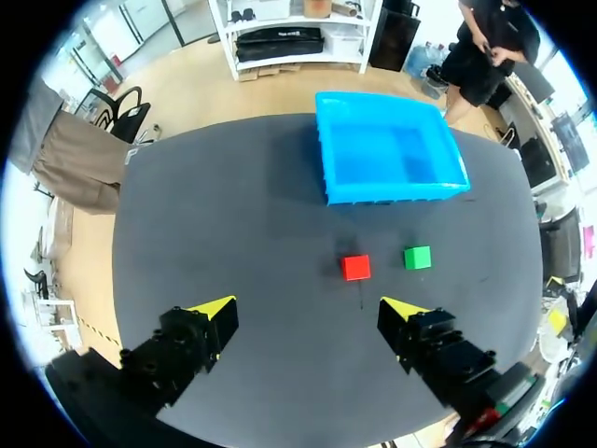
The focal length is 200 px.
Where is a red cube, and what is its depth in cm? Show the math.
Position in the image: (354, 267)
Edge pixels: (355, 256), (357, 281)
Size in pixels = √((357 - 355)² + (281 - 256)²) = 25 px
Physical size ≈ 3.2 cm
Distance from the camera = focal length × physical size / size in pixels = 200 × 3.2 / 25 = 25.6 cm
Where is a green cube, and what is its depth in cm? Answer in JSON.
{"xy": [416, 257], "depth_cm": 23.8}
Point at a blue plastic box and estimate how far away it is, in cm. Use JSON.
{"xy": [388, 155], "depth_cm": 29.6}
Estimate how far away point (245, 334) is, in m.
0.244
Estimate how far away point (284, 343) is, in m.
0.243
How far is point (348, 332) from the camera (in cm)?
24.7
